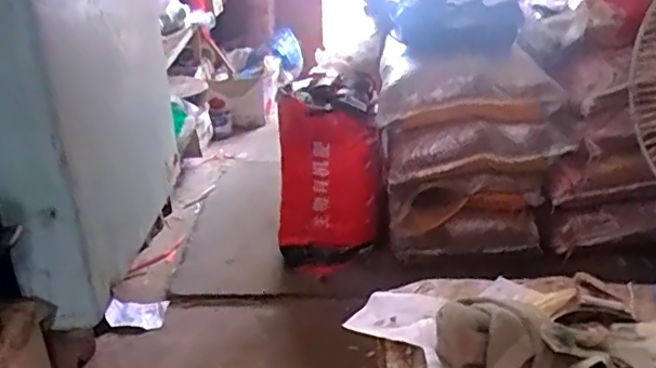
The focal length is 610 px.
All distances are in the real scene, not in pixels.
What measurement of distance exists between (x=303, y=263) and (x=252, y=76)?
1334 mm

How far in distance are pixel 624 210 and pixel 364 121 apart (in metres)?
0.802

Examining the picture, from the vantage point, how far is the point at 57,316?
1219 millimetres

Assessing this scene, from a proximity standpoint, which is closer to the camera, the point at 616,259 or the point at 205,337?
the point at 205,337

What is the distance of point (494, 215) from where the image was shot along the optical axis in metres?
1.663

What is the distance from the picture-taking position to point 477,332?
68.5 centimetres

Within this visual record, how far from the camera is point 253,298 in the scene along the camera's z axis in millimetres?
1659

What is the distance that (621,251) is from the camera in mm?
1750

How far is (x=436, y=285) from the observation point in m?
0.891

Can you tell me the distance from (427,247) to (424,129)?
346 millimetres

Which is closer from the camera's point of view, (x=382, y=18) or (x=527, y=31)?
(x=527, y=31)

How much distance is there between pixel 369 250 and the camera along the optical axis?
5.689 ft

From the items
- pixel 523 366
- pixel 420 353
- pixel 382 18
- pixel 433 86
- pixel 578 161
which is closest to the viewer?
pixel 523 366

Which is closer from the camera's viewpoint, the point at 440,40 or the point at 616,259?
the point at 440,40

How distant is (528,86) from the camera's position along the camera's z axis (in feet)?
4.877

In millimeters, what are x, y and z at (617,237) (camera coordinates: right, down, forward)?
(817, 151, 1730)

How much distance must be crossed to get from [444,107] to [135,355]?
37.42 inches

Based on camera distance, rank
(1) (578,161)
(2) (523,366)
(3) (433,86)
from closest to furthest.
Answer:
(2) (523,366) → (3) (433,86) → (1) (578,161)

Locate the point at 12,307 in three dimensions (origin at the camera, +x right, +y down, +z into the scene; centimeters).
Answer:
(-56.6, 22.2, 109.9)

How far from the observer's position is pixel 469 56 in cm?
146.3

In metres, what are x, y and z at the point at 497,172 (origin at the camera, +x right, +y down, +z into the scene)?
(0.444, -0.030, 1.608)

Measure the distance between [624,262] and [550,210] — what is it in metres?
0.302

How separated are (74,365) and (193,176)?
1.072 metres
